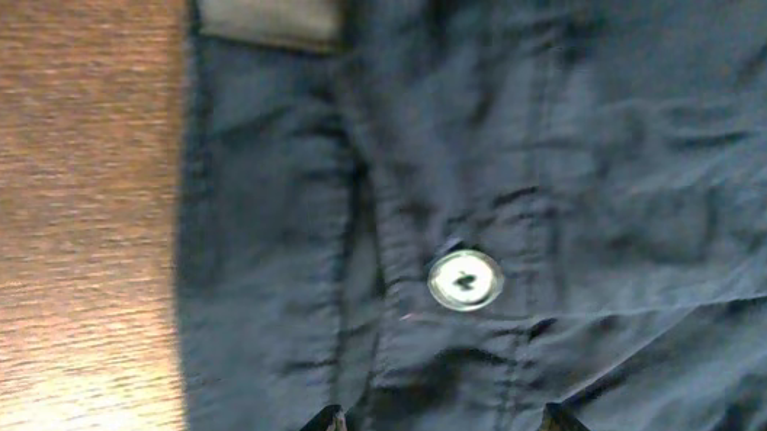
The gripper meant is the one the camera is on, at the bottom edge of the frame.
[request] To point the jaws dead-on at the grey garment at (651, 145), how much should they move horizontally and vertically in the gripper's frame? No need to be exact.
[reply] Shift 6 cm to the right and 4 cm up.
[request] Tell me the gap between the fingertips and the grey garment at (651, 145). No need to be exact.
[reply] Something like 11 cm.
